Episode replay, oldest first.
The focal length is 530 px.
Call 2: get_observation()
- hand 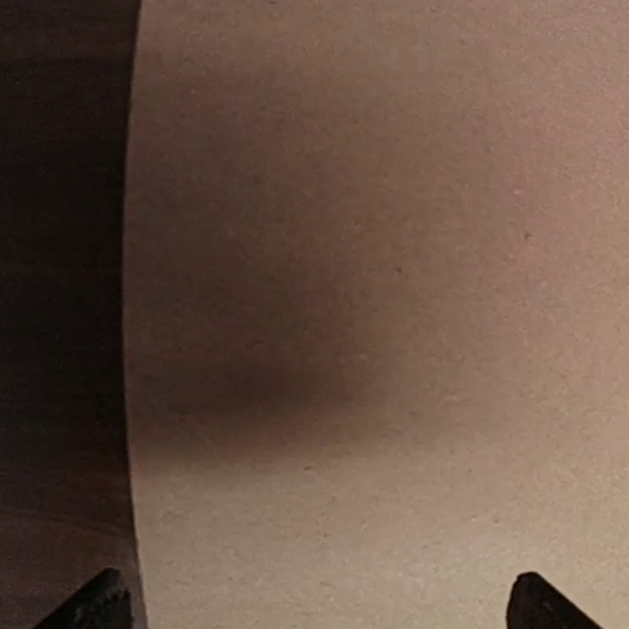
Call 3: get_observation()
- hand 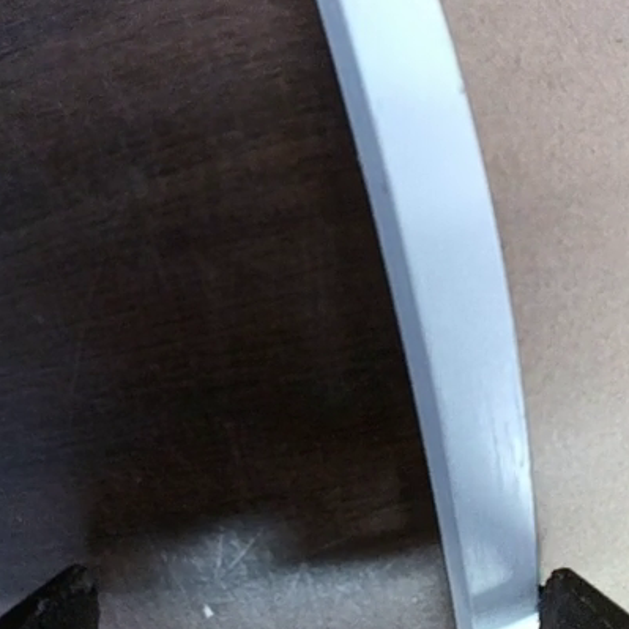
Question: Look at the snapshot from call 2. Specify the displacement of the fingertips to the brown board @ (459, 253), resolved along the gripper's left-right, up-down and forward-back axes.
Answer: Right by 3.8 centimeters, up by 4.8 centimeters, forward by 7.6 centimeters

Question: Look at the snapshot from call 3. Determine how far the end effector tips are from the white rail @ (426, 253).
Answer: Roughly 6.9 centimeters

